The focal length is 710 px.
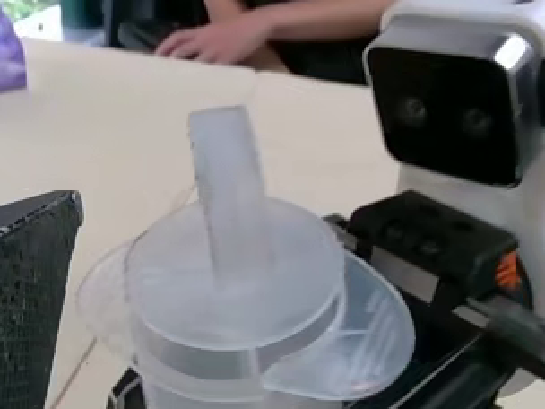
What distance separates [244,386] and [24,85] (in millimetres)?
591

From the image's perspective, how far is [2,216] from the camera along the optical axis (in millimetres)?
84

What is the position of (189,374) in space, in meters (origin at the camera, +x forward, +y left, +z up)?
(0.116, 0.013, -0.027)

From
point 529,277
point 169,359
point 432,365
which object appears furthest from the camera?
point 529,277

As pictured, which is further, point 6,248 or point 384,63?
point 384,63

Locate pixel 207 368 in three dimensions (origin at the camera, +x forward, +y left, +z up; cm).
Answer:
(11.4, 1.0, -2.6)

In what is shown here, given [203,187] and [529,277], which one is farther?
[529,277]

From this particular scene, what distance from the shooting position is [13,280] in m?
0.078

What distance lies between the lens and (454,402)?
144mm

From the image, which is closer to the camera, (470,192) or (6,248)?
(6,248)

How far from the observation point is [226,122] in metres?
0.115

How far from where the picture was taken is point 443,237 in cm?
18.0

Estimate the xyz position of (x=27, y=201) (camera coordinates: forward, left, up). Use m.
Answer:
(0.092, 0.032, 0.000)

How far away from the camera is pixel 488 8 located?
16.7cm

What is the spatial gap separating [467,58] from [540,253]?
0.061 m

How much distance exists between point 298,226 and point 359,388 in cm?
3.0

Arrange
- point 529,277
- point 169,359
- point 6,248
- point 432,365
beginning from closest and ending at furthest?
1. point 6,248
2. point 169,359
3. point 432,365
4. point 529,277

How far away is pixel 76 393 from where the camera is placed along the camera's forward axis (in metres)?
0.360

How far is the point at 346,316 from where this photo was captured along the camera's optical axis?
123 millimetres

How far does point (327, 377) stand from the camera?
0.381 ft

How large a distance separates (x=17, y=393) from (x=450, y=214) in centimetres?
13.7

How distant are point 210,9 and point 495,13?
1004 millimetres
